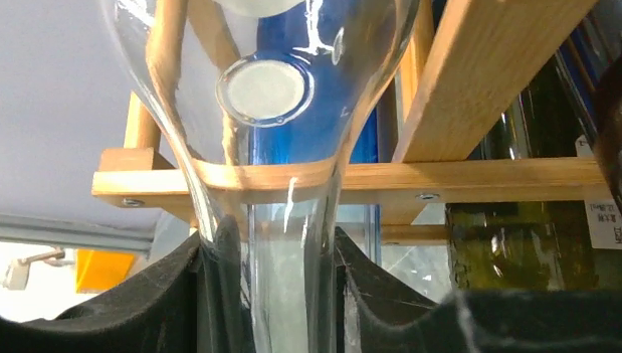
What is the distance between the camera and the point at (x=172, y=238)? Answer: Approximately 67.0 centimetres.
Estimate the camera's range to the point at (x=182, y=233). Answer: Maybe 65.0 centimetres.
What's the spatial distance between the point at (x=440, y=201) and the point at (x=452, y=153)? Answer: 2.6 centimetres or so.
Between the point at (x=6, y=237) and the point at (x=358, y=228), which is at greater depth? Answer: The point at (x=6, y=237) is further away.
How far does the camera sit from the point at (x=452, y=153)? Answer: Somewhere near 12.8 centimetres.
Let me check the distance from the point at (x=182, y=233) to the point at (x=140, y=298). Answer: About 59.6 centimetres, straight-line.
